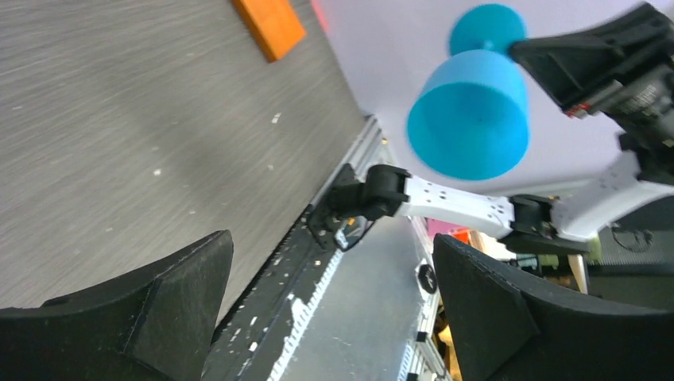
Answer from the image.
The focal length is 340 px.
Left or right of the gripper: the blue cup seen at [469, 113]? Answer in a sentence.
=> Relative to my fingers, the blue cup seen at [469, 113] is on my right.
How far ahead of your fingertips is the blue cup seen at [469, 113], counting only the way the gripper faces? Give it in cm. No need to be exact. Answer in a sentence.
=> The forward offset of the blue cup seen at [469, 113] from the gripper's fingertips along the gripper's pointing direction is 11 centimetres.
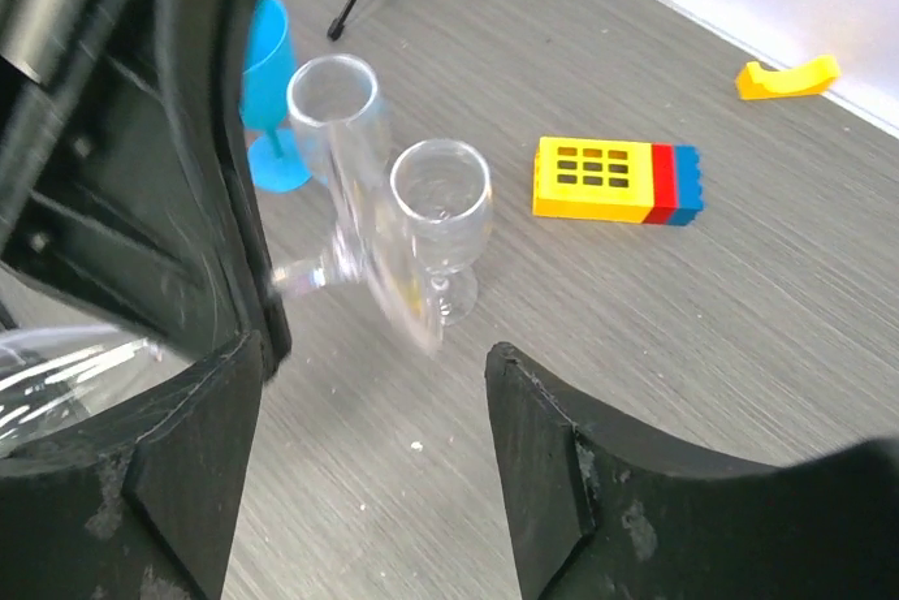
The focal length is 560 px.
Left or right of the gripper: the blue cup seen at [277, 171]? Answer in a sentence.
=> Relative to my fingers, the blue cup seen at [277, 171] is on my left.
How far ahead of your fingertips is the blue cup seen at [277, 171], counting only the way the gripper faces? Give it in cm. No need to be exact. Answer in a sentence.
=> The forward offset of the blue cup seen at [277, 171] from the gripper's fingertips along the gripper's pointing direction is 36 centimetres.
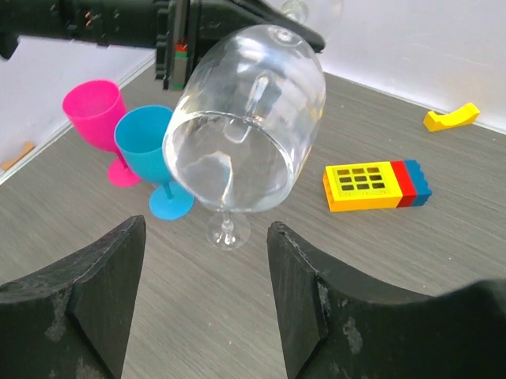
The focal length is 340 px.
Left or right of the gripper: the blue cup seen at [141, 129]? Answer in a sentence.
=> Relative to my fingers, the blue cup seen at [141, 129] is on my left.
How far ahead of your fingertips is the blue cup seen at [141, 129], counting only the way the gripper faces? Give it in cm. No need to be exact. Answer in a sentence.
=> The forward offset of the blue cup seen at [141, 129] from the gripper's fingertips along the gripper's pointing direction is 28 centimetres.
